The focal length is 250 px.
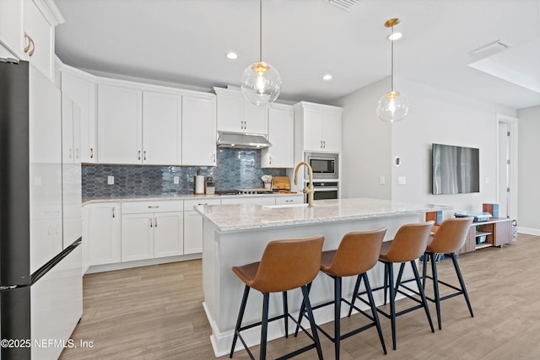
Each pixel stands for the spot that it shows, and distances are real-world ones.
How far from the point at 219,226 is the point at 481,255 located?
443 centimetres

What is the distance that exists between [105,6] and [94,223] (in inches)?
92.7

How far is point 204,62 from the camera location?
11.0 ft

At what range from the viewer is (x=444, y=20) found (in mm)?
2410

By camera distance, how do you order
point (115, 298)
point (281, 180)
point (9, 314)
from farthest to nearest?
point (281, 180)
point (115, 298)
point (9, 314)

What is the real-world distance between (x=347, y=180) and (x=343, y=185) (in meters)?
0.13

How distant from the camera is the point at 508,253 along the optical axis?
4055 millimetres

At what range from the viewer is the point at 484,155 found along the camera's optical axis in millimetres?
4984

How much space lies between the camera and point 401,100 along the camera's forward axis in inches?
102

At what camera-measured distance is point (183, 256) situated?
3.67m

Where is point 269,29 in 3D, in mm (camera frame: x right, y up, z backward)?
(-4, 1528, -2584)

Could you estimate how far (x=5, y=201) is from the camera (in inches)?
47.2

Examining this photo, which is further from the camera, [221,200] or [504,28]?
[221,200]

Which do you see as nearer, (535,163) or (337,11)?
(337,11)

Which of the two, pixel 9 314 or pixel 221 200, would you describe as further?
pixel 221 200

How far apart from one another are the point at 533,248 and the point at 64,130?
258 inches

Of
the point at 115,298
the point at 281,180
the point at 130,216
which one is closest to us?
the point at 115,298

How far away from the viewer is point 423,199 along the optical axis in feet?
13.3

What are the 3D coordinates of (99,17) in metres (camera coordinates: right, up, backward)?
(-1.61, 1.53, -2.39)

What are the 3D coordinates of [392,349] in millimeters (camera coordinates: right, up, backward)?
(854, -1180, -1767)

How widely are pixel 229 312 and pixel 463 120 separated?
5177 millimetres

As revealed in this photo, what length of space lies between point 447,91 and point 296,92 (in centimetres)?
258

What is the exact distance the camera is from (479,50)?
2.99 m
